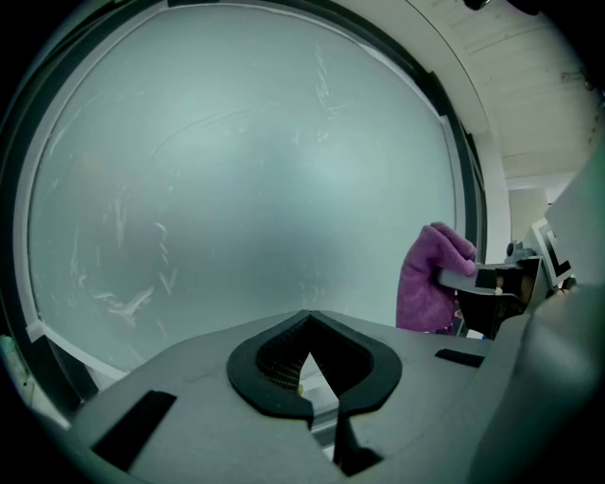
**What's the length of the vector from pixel (383, 265) to pixel (257, 307) in meters?**
0.279 metres

**How far is pixel (195, 236) from where the picture was taken in meters?**
0.172 metres

**What's the 3D distance pixel (274, 297) to pixel (267, 302) in meters?**
0.015 metres

**What's the distance from my viewpoint to pixel (267, 302) in meters?**
0.214 metres

**am i right that pixel (257, 307) is further from camera than pixel (383, 265)
Return a boolean.**
false

**distance from camera to pixel (274, 297) in meters?**
0.218 metres

